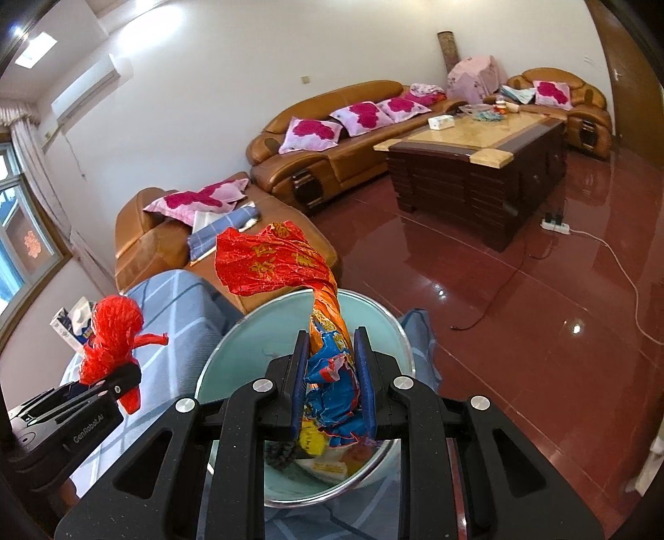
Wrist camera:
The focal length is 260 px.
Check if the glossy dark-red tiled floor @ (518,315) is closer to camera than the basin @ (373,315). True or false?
False.
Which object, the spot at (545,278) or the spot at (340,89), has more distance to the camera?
The spot at (340,89).
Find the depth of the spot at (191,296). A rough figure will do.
Around 14 in.
